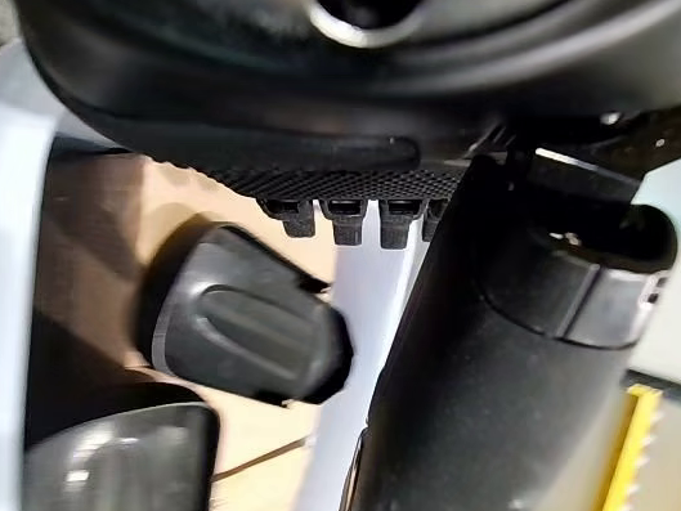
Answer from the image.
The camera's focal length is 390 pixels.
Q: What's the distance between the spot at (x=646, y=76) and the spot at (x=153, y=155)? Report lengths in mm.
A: 74 millimeters.
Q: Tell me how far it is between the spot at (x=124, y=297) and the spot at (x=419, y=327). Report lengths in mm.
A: 301 millimeters.
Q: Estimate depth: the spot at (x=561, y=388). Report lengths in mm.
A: 58 millimeters.
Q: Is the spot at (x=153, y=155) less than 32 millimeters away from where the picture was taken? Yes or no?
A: No.
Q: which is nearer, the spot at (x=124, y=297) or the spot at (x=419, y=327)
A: The spot at (x=419, y=327).
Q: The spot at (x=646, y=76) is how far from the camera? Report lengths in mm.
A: 46 millimeters.
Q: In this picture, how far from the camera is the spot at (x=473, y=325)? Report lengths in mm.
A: 60 millimeters.
